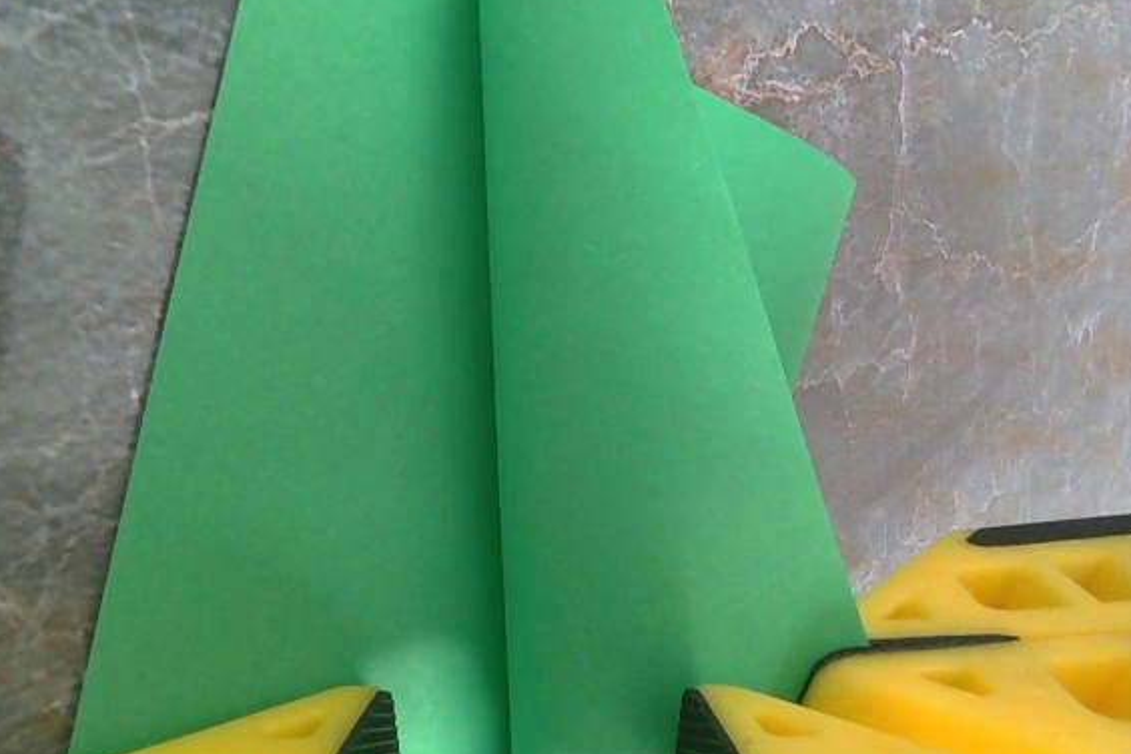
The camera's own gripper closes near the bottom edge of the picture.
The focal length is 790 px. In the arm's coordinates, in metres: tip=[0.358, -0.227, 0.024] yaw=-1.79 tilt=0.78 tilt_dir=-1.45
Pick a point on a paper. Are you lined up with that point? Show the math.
Paper: pixel (309, 538)
Spot straight below the gripper: (535, 720)
Gap right in the picture ≈ -0.022 m
Gap up in the picture ≈ 0.026 m
Picture right, in the arm's axes = (cos(yaw), sin(yaw)) = (cos(-1.79), sin(-1.79)) = (-0.217, -0.976)
Picture up, in the arm's axes = (-sin(yaw), cos(yaw)) = (0.976, -0.217)
Move = gap right * picture right + gap up * picture up = -0.022 * (-0.217, -0.976) + 0.026 * (0.976, -0.217) = (0.030, 0.016) m
New position = tip + move = (0.358, -0.227) + (0.030, 0.016) = (0.388, -0.211) m
Length of the move = sqrt(0.030^2 + 0.016^2) = 0.034 m
Lined up (within 0.02 m)? 0.034 >= 0.02, so no
